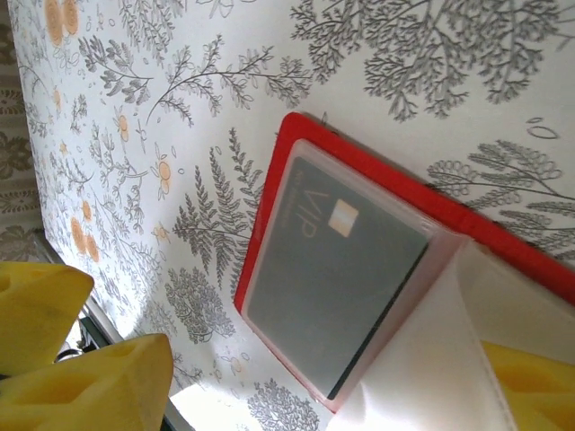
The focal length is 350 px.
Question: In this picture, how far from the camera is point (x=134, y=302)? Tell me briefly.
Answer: It's roughly 29.5 centimeters from the lens.

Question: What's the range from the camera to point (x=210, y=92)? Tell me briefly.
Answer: Its depth is about 16.6 centimeters.

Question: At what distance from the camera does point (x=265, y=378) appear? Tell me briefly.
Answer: Looks like 18.5 centimeters.

